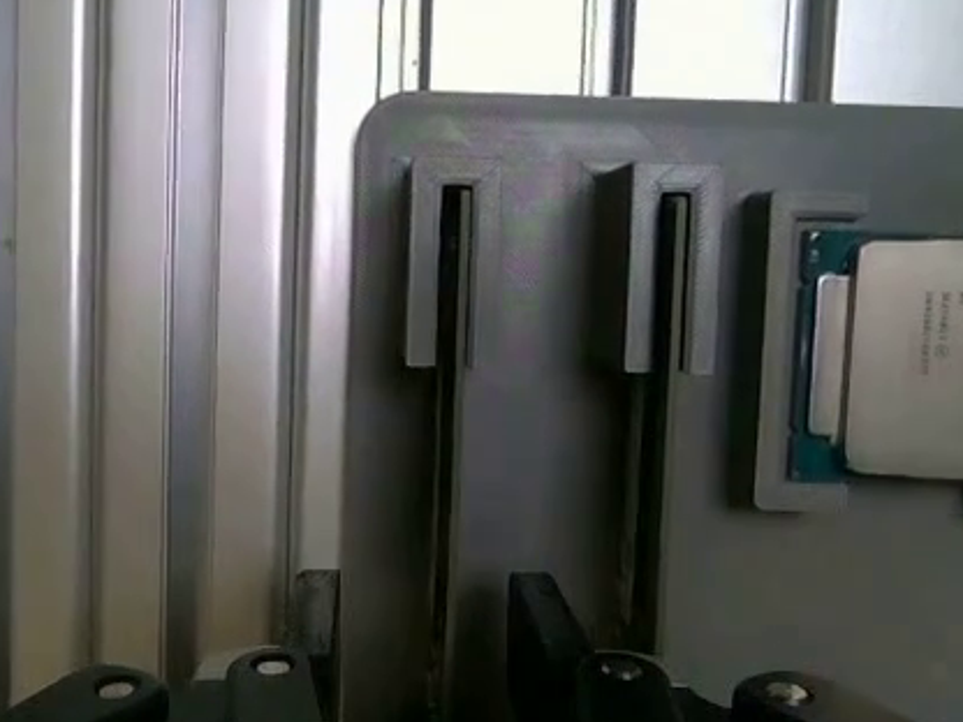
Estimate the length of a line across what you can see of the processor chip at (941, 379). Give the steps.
Physical size ~ 4.2 cm
Edges: (937, 477), (948, 241)
Apparent size = sqrt((948 - 937)**2 + (477 - 241)**2) = 236 px
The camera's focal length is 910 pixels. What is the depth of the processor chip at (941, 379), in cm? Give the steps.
Distance = focal length * physical size / apparent size = 910 * 4.2 / 236 = 16.2 cm
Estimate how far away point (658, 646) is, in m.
0.166
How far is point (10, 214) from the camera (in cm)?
18.2
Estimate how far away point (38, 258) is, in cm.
18.1
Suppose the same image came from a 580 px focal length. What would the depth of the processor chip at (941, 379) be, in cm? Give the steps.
Distance = focal length * physical size / apparent size = 580 * 4.2 / 236 = 10.3 cm
